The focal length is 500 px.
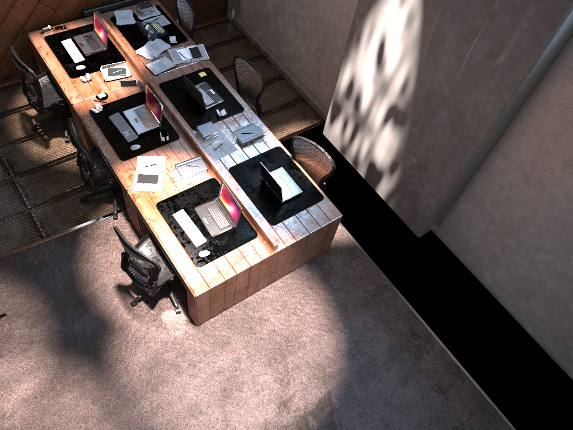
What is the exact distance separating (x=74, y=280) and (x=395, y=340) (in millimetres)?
3417

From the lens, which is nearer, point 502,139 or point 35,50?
point 502,139

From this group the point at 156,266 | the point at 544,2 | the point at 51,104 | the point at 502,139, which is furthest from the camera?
the point at 51,104

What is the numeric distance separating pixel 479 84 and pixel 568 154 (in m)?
0.95

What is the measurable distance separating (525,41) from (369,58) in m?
1.79

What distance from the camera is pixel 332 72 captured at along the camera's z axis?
6.42m

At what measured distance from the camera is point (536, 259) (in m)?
4.97

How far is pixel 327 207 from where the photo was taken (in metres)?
5.18

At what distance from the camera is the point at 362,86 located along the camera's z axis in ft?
18.2

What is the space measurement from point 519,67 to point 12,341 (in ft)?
16.7

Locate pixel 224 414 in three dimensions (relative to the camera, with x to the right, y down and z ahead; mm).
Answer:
(-581, 1852, 4621)

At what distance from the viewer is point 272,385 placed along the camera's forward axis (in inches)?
190

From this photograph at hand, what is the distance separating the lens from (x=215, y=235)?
480cm

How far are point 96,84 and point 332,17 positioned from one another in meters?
2.89

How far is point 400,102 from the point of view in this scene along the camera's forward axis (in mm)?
5141

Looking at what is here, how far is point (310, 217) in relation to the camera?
508cm

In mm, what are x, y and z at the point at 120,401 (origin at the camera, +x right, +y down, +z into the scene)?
(-1525, 1715, 4560)

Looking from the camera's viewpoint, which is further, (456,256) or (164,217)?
(456,256)

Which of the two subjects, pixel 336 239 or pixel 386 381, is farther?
pixel 336 239

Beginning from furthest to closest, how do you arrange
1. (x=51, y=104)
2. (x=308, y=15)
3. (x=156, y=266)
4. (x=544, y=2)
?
(x=308, y=15) > (x=51, y=104) > (x=156, y=266) > (x=544, y=2)

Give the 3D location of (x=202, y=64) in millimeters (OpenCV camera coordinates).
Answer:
(-1045, -1864, 6156)

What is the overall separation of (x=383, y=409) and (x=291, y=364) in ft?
3.22

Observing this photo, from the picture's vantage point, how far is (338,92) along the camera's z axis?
594 cm
